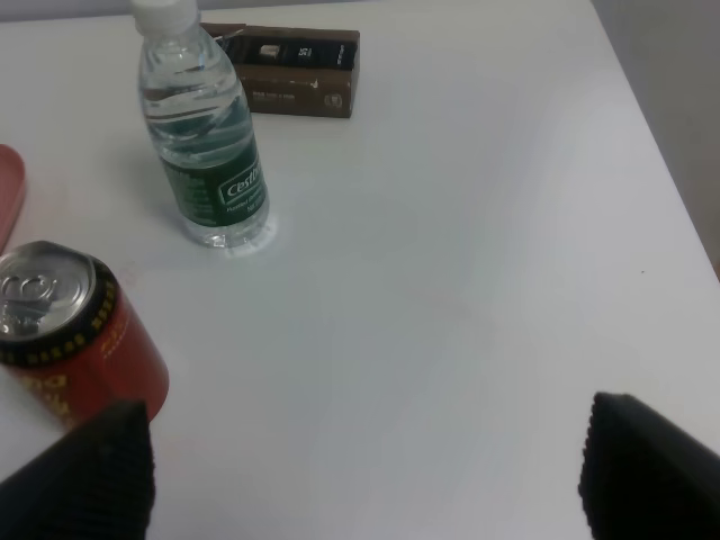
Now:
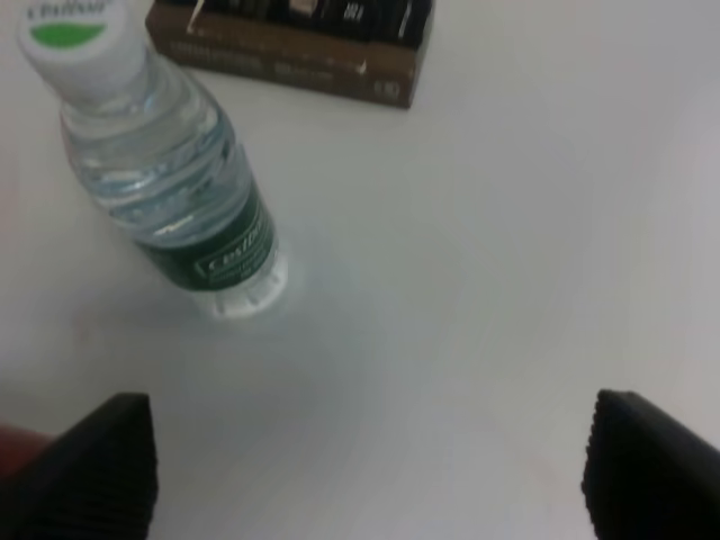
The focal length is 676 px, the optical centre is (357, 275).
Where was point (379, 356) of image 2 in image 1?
[352, 266]
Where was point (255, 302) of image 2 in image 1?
[256, 244]
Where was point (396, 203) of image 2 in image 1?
[350, 174]
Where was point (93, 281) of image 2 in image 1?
[129, 245]
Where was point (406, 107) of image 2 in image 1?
[348, 117]
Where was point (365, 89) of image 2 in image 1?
[318, 104]
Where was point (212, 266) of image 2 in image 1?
[229, 191]
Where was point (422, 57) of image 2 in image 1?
[355, 80]
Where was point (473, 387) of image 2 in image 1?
[423, 277]
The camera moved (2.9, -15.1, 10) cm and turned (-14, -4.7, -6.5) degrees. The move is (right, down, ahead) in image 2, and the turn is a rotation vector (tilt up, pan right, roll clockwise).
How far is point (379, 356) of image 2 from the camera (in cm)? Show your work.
Same point in image 1: (352, 266)
Lens distortion: small
Without the rotation = (352, 266) rotated by (14, 4.7, 6.5) degrees = (419, 100)
Disparity in y = 100 - 356 = -256 px
Pixels from centre = 100 - 275 = -175 px
Depth = (focal length * move down - pixels from centre * move ahead) / disparity = (676 * (-15.1) - (-175) * 10) / (-256) = (-10207.6 - (-1750)) / (-256) = -8457.6 / (-256) = 33.0 cm
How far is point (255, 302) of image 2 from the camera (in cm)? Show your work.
Same point in image 1: (256, 244)
Lens distortion: small
Without the rotation = (256, 244) rotated by (14, 4.7, 6.5) degrees = (323, 66)
Disparity in y = 66 - 302 = -236 px
Pixels from centre = 66 - 275 = -209 px
Depth = (focal length * move down - pixels from centre * move ahead) / disparity = (676 * (-15.1) - (-209) * 10) / (-236) = (-10207.6 - (-2090)) / (-236) = -8117.6 / (-236) = 34.4 cm
